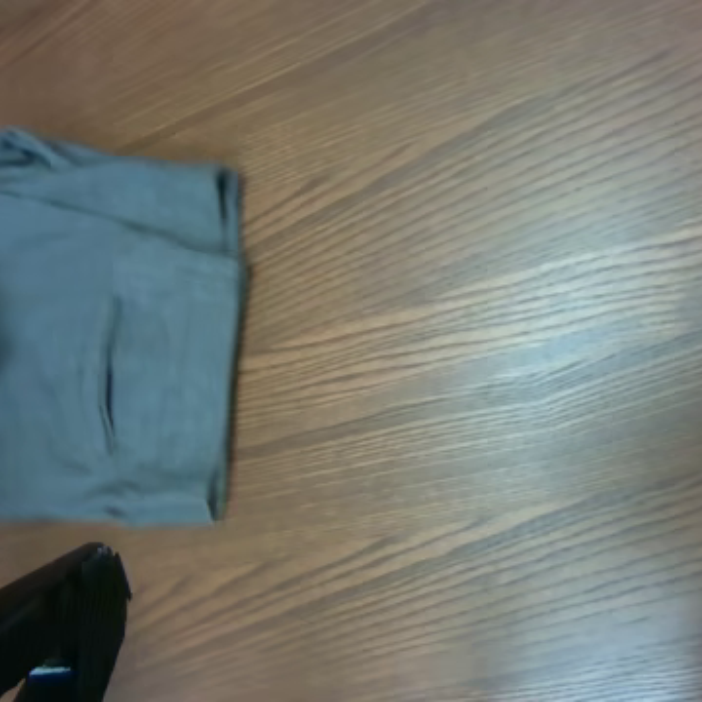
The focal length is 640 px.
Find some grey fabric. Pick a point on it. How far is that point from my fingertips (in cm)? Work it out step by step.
Where the fingertips would meet: pixel (418, 580), depth: about 9.5 cm
Grey fabric: pixel (84, 260), depth: about 53.0 cm
Ahead = object depth - fingertip depth = 53.0 - 9.5 = 43.5 cm
Right of the fingertips: about -28.2 cm
Down from the fingertips: about -10.9 cm
Total distance = sqrt(ahead^2 + right^2 + down^2) = sqrt(43.5^2 + (-28.2)^2 + (-10.9)^2) = 53.0 cm
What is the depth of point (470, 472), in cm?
45.4
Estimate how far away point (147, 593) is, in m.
0.524
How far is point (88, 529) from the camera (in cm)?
54.4
